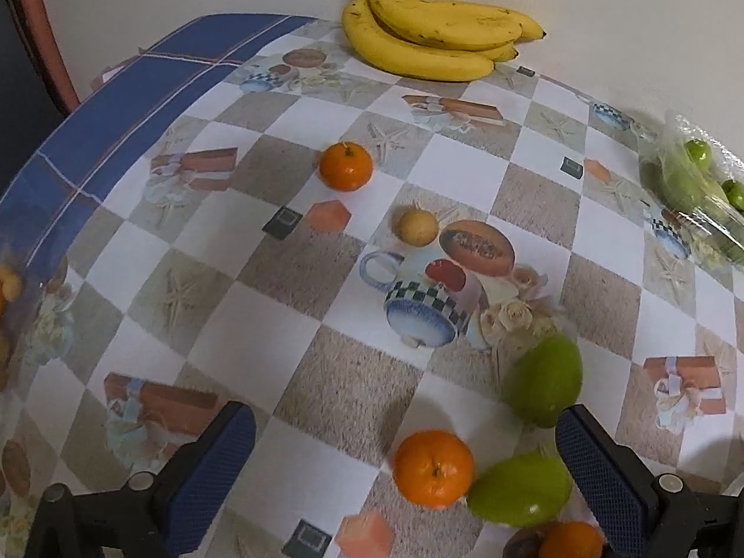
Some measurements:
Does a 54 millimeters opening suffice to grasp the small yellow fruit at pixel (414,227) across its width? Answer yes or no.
Yes.
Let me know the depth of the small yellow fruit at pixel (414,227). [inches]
~8.7 inches.
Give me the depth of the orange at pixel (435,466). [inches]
~6.0 inches.
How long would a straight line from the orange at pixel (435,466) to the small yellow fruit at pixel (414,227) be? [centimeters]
~13.9 centimeters.
